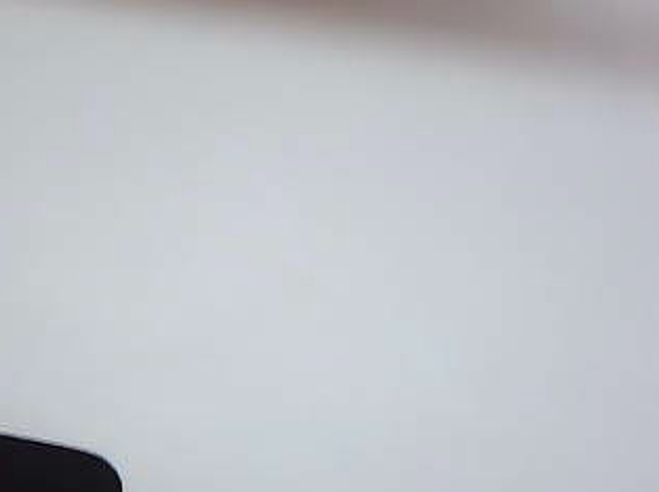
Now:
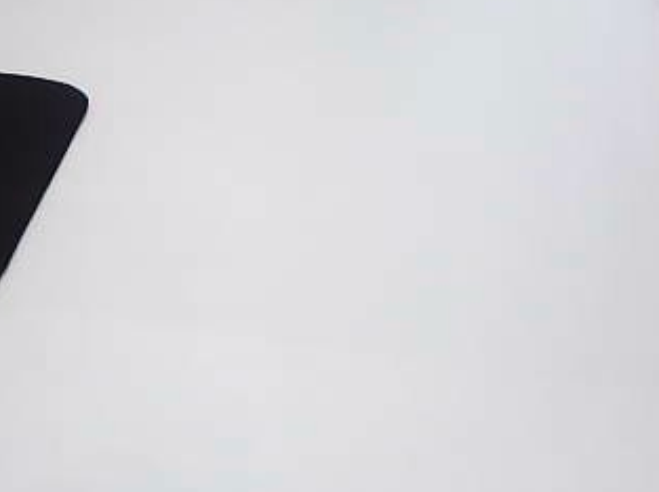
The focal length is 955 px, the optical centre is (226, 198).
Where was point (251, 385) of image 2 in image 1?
out of view
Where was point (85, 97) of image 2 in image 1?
[119, 483]
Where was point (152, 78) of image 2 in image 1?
[197, 429]
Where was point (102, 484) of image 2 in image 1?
out of view
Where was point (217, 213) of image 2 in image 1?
out of view
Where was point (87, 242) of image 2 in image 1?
out of view
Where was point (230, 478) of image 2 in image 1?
out of view
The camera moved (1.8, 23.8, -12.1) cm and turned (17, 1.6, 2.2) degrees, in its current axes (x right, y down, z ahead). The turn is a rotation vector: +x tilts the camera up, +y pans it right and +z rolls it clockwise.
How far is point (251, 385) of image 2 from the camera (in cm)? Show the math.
Match in image 1: out of view, so can't triangulate
Depth ~ 28.6 cm
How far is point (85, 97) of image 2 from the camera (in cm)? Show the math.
Match in image 1: (119, 483)
Lens distortion: small
With the camera's turn undone = (119, 483) rotated by (-17, -1.6, -2.2) degrees = (92, 840)
Parallax in y = 840 - 97 = 743 px
Pixels from centre = 840 - 198 = 642 px
Depth = (focal length * move down - pixels from centre * move ahead) / parallax = (955 * 23.8 - 642 * (-12.1)) / 743 = (22729 - (-7768.2)) / 743 = 30497.2 / 743 = 41.0 cm
